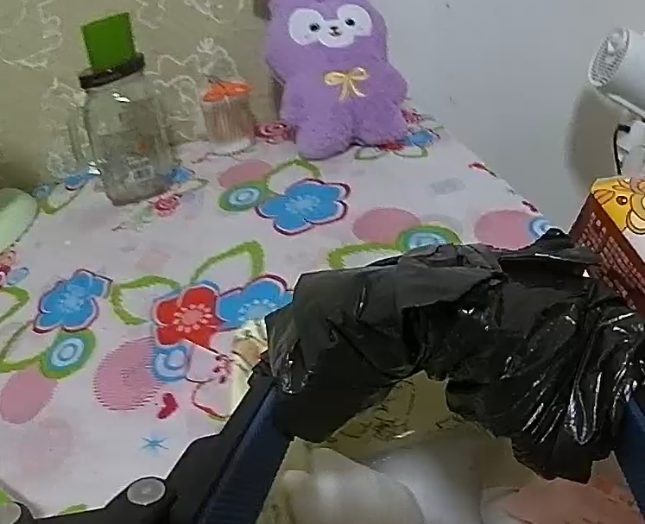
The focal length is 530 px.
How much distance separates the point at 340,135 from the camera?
0.53 m

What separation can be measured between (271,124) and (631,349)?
60.5 centimetres

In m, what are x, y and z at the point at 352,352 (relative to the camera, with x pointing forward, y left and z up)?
(0.103, -0.006, -0.018)

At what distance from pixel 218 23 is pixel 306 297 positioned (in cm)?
57.6

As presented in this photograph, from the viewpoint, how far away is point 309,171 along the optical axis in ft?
1.72

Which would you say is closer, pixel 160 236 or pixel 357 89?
pixel 160 236

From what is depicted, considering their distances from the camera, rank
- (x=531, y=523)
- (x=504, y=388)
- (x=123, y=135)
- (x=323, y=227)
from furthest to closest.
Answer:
(x=123, y=135)
(x=323, y=227)
(x=531, y=523)
(x=504, y=388)

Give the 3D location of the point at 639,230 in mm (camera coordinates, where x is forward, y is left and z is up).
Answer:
(113, -77, 8)

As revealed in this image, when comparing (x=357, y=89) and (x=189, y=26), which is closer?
(x=357, y=89)

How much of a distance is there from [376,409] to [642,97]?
58.6 centimetres

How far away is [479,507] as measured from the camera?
0.21 metres

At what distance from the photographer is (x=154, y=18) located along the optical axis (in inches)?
22.39

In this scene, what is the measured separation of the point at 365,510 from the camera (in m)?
0.16

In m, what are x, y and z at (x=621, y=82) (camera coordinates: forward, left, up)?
(0.564, -0.366, 0.230)

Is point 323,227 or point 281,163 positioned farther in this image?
point 281,163

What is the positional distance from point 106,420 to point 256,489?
0.810 ft

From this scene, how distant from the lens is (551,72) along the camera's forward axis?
2.305 ft

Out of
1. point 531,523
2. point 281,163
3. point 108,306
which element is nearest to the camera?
point 531,523

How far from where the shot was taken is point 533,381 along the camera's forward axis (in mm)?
96

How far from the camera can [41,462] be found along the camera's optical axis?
27.7 centimetres

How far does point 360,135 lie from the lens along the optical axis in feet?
1.78

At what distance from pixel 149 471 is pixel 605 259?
24.9cm

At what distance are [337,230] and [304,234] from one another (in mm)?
27
